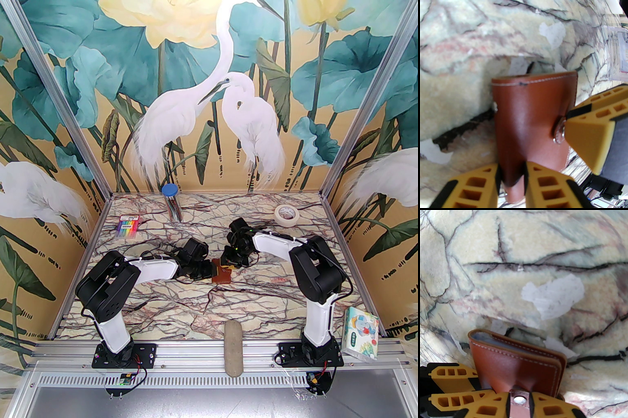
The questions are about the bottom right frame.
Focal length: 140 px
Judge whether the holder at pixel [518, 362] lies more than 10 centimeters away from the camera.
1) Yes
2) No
2
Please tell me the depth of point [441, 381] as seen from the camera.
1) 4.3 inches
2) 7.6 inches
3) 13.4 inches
1
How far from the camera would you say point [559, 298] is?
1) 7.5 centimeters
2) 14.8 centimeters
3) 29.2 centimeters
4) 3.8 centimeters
1
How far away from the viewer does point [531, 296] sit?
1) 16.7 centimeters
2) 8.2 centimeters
2
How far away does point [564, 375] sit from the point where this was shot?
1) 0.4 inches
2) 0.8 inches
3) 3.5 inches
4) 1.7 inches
3
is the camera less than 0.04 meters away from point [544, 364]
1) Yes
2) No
2
